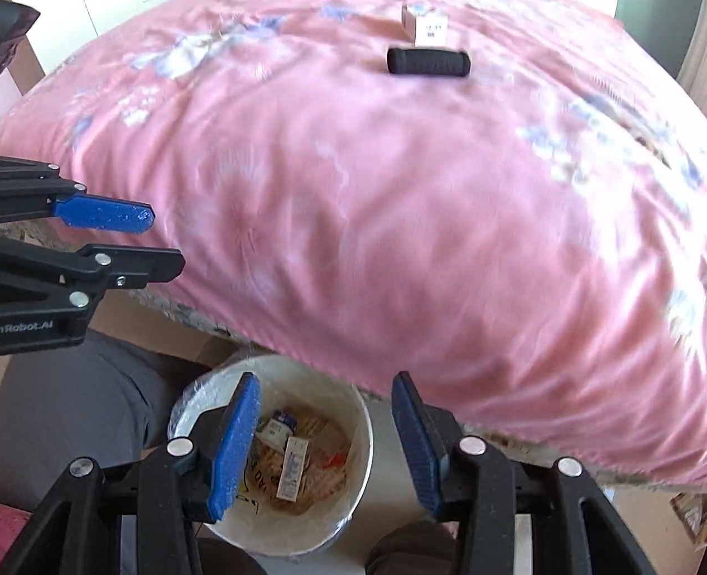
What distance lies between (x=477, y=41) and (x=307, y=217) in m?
0.409

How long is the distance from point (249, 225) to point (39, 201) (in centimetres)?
14.3

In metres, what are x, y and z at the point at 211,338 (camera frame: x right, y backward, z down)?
(-0.304, -0.689, 0.108)

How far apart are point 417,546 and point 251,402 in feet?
1.430

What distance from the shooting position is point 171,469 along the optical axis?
62mm

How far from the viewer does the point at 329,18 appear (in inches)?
15.58

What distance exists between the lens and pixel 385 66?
0.303 metres

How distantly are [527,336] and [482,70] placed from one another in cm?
30.0

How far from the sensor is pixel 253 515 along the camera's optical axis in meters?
0.370

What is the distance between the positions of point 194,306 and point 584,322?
33.3cm

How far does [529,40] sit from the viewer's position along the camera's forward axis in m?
0.404

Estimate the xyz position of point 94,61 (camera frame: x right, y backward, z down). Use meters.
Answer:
(-0.539, -0.454, -0.501)

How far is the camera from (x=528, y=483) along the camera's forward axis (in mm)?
66

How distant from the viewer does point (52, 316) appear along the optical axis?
0.072 meters

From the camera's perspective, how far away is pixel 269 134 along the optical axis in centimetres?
23.1

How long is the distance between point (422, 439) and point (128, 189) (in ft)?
0.993

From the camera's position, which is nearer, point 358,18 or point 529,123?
point 529,123

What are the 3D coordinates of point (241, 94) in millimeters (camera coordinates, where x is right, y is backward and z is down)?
(-97, -263, -176)

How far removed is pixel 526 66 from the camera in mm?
340

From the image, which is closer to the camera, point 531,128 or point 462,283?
point 462,283

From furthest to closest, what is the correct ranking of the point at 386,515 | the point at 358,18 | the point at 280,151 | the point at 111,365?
1. the point at 386,515
2. the point at 358,18
3. the point at 111,365
4. the point at 280,151

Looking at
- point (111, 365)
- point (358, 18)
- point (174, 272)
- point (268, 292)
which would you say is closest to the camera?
point (174, 272)

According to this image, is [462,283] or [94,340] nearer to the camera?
[462,283]
